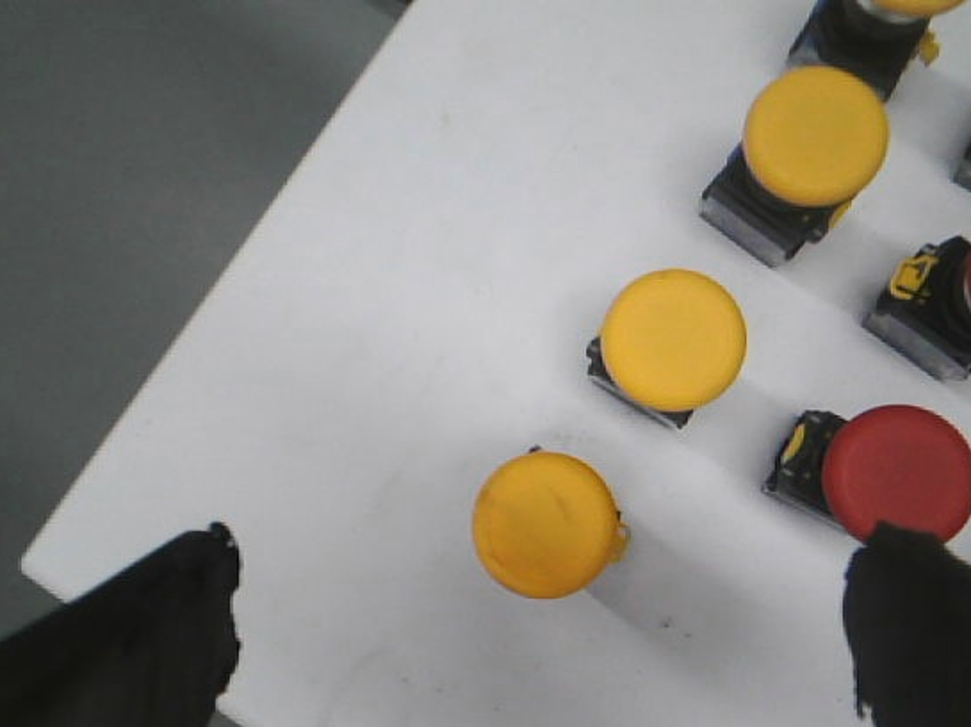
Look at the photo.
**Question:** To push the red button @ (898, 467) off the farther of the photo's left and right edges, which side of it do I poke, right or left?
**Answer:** right

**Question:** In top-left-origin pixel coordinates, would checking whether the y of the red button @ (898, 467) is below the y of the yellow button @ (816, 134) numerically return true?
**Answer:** no

